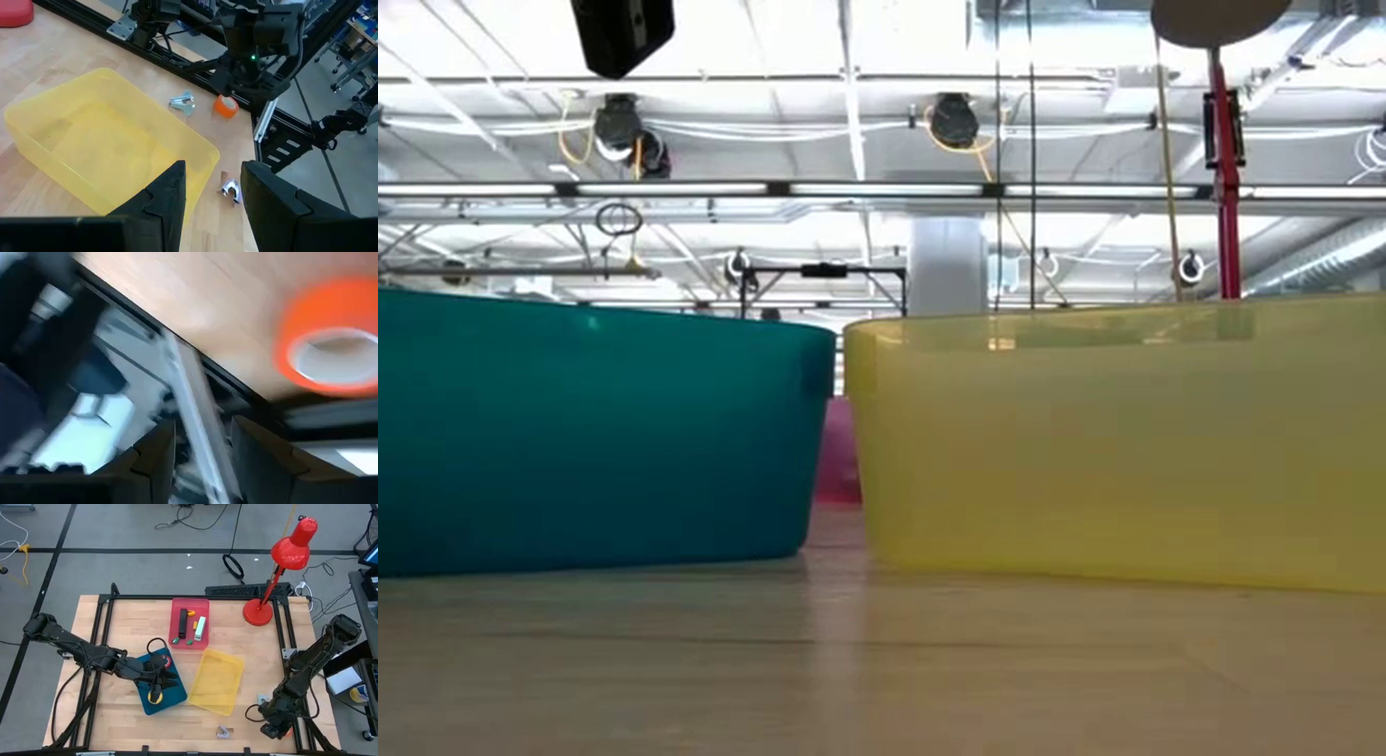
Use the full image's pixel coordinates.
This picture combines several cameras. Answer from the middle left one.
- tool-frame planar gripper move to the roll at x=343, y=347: right by 0.084 m, then up by 0.028 m
